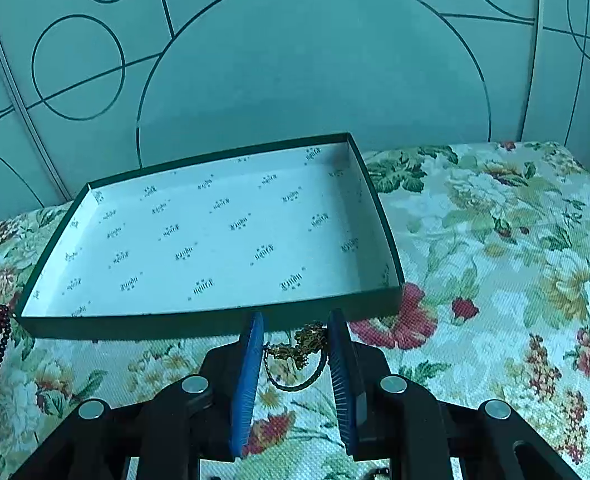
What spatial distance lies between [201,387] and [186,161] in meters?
0.33

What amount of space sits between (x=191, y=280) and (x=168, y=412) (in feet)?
0.73

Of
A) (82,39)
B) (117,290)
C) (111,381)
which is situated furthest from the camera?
(82,39)

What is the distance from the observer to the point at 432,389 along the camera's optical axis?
0.615 feet

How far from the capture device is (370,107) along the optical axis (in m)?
0.40

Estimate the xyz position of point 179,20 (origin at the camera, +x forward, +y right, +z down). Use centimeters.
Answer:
(31.1, -13.0, -24.5)

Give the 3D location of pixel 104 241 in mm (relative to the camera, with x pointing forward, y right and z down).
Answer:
(337, -210, 3)

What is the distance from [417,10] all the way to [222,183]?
30.6cm

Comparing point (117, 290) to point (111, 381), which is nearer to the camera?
point (111, 381)

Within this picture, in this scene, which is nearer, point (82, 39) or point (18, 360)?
point (18, 360)

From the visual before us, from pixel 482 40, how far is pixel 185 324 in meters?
0.45

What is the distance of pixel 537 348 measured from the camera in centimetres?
18.8

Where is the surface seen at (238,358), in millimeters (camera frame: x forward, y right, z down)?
(92, -16, 33)

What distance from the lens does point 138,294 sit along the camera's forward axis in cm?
27.7

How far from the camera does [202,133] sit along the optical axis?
0.41 m

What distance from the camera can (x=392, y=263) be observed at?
0.761 feet

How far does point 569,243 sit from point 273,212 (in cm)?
29.1

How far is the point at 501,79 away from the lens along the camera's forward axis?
362mm

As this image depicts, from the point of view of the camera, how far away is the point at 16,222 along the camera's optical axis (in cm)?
41.4

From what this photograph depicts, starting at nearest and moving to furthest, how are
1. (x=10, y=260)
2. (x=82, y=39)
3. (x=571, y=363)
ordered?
(x=571, y=363), (x=82, y=39), (x=10, y=260)

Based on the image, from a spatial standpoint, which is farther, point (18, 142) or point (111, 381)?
point (18, 142)

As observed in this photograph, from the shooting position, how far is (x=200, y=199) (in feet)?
1.19

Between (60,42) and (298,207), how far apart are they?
0.37m
